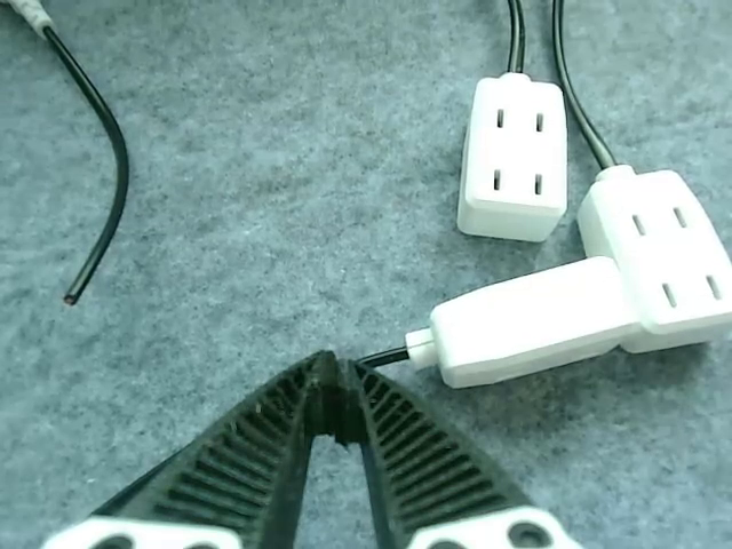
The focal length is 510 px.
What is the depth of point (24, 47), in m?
0.20
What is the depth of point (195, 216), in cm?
17.4
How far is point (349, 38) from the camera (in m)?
0.20
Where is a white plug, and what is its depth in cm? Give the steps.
Location: (515, 153)
Opposite edges: (509, 238), (524, 75)
Span in the image = √((524 − 509)² + (238 − 75)²) = 164 px
Real span ≈ 5.4 cm
Depth = focal length × real span ÷ span in the image = 510 × 5.4 ÷ 164 = 16.8 cm
